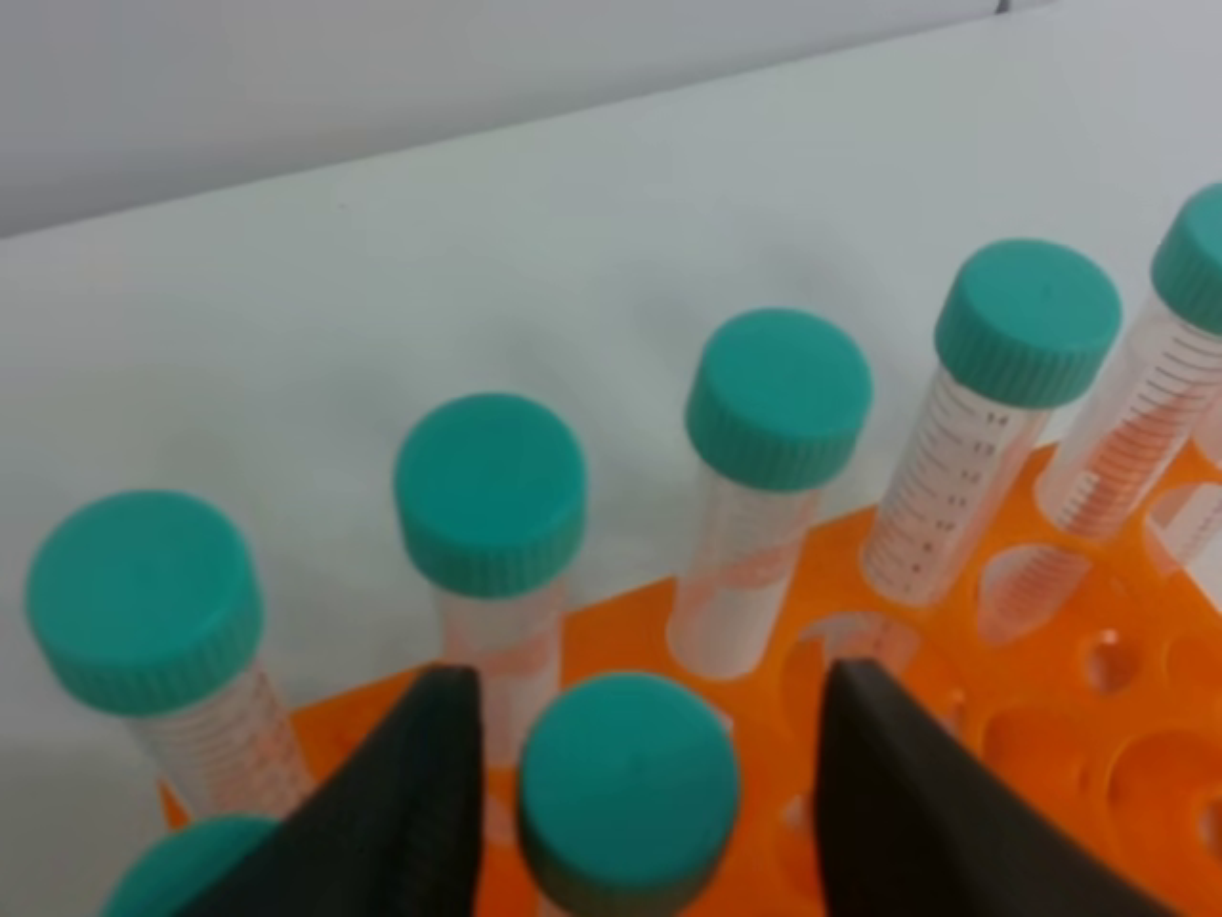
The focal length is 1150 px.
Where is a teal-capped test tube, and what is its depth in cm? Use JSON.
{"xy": [629, 782], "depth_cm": 10.2}
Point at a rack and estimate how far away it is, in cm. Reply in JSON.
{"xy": [1072, 726], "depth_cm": 20.1}
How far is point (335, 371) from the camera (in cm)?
28.4
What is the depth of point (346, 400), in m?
0.278
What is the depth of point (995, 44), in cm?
40.0
